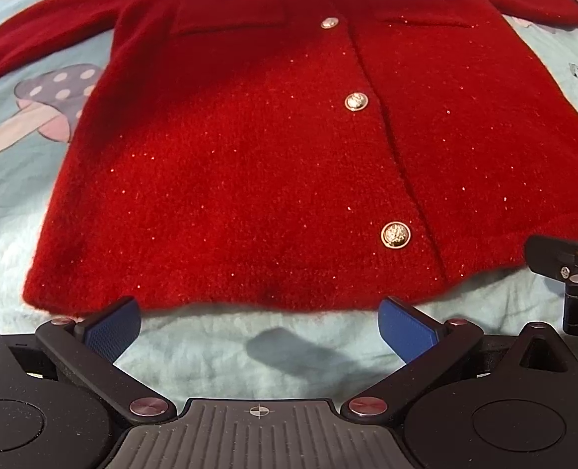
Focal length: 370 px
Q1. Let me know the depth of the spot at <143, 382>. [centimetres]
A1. 18.3 cm

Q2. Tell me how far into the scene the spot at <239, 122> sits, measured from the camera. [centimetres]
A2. 25.4 cm

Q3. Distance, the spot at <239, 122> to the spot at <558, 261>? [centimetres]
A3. 22.5 cm

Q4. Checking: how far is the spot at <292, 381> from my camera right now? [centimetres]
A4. 18.7 cm

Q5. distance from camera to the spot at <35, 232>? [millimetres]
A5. 224 mm

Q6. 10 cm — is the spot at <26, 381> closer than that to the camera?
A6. yep

